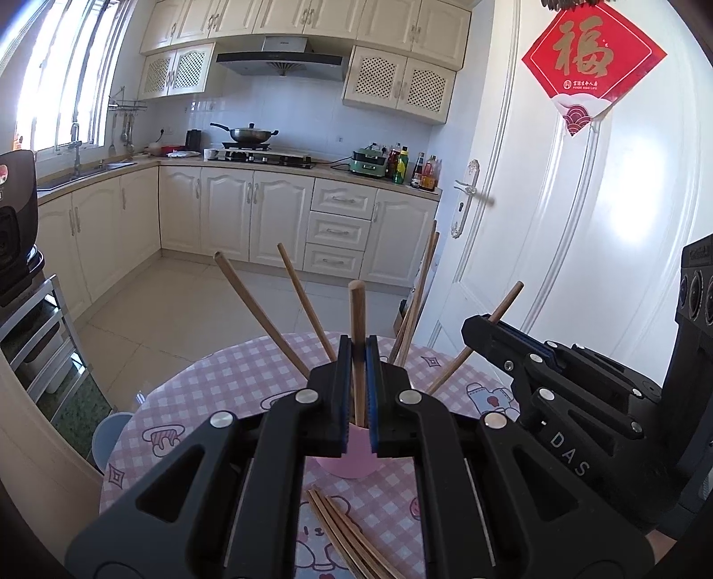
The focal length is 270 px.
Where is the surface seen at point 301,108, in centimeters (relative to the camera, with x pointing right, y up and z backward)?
(-46.1, 131.9, -187.6)

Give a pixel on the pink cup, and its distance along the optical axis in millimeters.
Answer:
(350, 462), 203 millimeters

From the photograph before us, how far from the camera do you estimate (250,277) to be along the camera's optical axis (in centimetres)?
183.0

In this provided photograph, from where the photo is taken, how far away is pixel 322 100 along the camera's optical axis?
1856 mm

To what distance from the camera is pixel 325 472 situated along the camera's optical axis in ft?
0.734

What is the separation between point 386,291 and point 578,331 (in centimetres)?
164.7

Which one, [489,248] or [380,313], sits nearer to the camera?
[489,248]

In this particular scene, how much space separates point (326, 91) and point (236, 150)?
85.2cm

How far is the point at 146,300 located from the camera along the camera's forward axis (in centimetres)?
132.4

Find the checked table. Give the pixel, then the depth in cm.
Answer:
(213,388), 28.1 cm

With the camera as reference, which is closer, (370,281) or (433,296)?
(433,296)

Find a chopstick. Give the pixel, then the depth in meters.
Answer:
(357,338), 0.125 meters

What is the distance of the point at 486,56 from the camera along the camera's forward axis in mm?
1100

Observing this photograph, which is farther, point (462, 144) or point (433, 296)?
point (462, 144)

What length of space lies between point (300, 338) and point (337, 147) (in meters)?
1.988

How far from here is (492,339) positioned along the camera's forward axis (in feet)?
0.410

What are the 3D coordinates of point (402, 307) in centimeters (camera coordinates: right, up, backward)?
(24.4, -18.2, -152.7)

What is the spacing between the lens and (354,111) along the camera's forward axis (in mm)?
1907

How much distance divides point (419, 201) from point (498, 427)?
5.852 feet

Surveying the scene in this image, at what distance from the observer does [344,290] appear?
1924mm
